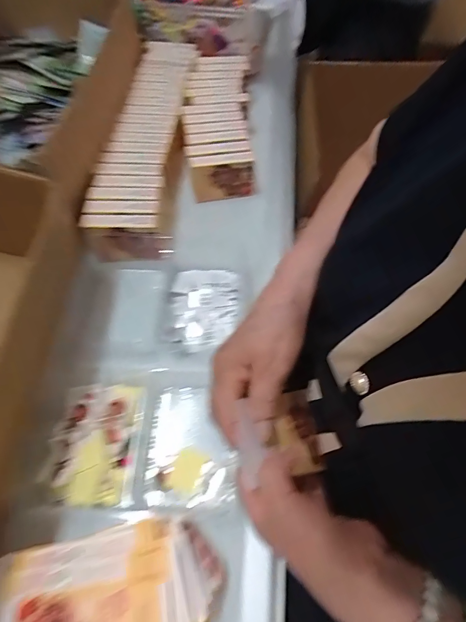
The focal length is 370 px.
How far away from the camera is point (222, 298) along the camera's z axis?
470mm

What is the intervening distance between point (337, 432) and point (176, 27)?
74.9cm

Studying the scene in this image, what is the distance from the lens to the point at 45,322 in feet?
1.35

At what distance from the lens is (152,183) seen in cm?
49.2

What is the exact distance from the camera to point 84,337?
44.6 centimetres

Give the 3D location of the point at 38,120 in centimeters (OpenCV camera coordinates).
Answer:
(-29.6, -28.9, 56.0)

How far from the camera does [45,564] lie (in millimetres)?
288

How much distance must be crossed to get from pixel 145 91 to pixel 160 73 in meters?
0.07

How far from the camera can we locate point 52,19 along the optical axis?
637 mm

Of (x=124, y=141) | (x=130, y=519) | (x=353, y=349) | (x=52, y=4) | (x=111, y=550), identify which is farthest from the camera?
(x=52, y=4)

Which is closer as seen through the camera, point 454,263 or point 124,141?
point 454,263

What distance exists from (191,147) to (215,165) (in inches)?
1.78

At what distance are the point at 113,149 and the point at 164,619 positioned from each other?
538 mm

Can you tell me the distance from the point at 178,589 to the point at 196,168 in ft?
1.56

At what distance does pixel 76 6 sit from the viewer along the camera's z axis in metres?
0.61

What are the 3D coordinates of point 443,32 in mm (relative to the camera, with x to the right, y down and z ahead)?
(901, -1188, 1569)

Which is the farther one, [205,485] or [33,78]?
[33,78]

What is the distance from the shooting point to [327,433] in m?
0.33

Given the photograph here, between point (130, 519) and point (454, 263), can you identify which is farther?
point (130, 519)

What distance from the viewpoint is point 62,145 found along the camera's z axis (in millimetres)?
583

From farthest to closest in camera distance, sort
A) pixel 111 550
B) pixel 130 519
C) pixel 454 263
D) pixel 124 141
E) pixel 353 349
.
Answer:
pixel 124 141 → pixel 130 519 → pixel 111 550 → pixel 353 349 → pixel 454 263

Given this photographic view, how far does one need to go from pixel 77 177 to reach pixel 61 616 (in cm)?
60.1

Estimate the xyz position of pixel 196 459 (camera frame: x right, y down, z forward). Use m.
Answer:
(-0.038, 0.156, 0.386)
